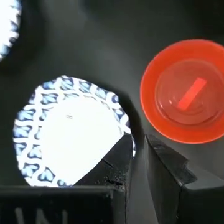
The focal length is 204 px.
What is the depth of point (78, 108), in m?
0.309
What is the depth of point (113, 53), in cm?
29.8
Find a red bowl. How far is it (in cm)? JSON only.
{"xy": [193, 91], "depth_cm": 26.5}
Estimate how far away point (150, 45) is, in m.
0.283
